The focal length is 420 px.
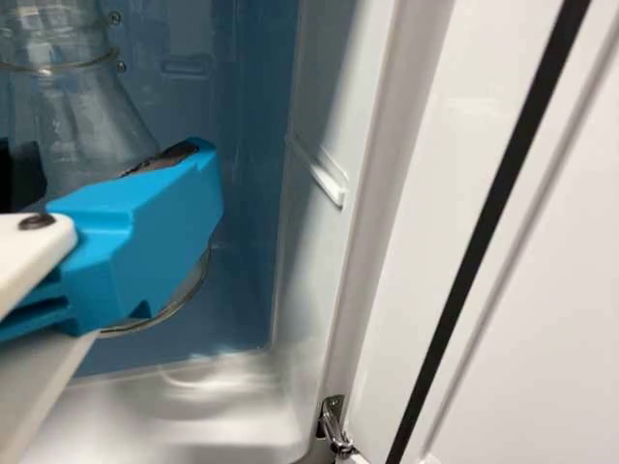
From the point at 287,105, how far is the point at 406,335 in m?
0.13

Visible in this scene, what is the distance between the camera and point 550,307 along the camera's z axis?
0.12 metres

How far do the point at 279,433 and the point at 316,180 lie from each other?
0.513ft

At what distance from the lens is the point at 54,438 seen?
0.768ft

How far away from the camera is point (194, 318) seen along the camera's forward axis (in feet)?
1.05

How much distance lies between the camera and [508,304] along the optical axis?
131 mm

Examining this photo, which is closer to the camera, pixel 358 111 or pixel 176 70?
pixel 358 111

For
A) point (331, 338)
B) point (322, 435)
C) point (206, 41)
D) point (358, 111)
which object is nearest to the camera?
point (358, 111)

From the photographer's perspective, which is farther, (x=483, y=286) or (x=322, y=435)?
(x=322, y=435)

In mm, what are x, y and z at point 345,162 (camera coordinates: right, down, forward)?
(15, -26, 156)

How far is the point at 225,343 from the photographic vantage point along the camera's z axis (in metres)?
0.30

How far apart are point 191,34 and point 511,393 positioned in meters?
0.29

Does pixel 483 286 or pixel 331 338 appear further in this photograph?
pixel 331 338

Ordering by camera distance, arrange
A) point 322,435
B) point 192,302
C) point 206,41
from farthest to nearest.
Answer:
point 192,302, point 206,41, point 322,435

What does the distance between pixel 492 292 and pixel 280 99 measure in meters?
0.15

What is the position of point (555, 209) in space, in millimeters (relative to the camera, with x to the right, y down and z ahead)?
(66, -6, 113)

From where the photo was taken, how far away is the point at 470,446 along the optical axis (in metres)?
0.16

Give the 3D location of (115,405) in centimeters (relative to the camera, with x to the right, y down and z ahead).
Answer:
(-11.4, 10.3, 25.4)

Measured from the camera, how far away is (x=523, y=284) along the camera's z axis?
0.412ft

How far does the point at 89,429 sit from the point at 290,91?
0.712 ft

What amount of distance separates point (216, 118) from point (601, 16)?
0.28 meters

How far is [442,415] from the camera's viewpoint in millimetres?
165

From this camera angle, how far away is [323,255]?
7.31 inches
